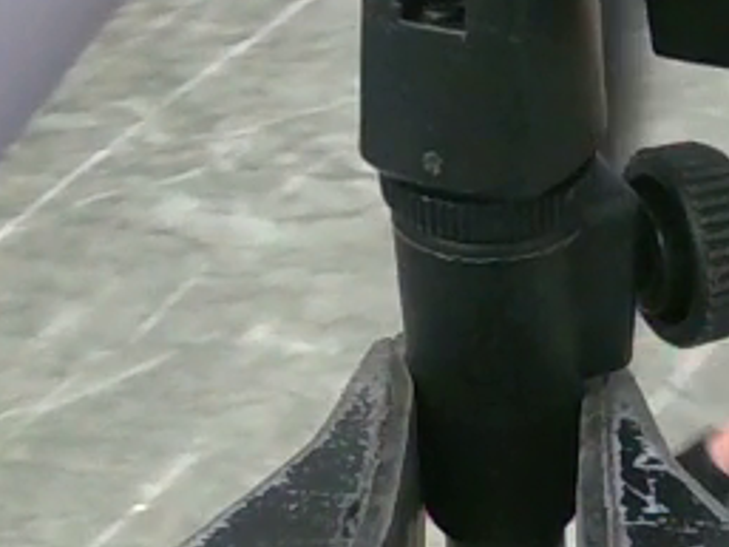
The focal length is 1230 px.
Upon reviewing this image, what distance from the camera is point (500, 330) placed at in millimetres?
117

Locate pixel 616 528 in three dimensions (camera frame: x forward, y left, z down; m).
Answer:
(0.089, -0.019, 0.019)

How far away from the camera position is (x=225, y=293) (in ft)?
1.350

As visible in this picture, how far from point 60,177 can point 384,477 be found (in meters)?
0.382

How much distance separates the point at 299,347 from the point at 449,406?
271 millimetres

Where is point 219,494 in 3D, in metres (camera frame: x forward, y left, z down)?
(0.362, 0.039, 0.063)

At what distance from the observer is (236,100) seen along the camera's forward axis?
1.550 feet

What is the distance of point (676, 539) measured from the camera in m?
0.087

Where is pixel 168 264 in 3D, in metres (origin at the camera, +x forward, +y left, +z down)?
(0.425, 0.063, -0.003)

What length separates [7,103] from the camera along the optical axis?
512 millimetres

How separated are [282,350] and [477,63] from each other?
29.0cm

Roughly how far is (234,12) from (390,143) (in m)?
0.408

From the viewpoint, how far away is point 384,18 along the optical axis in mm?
109

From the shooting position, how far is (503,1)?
10.3cm

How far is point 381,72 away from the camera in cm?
11.1

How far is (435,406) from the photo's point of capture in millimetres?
122
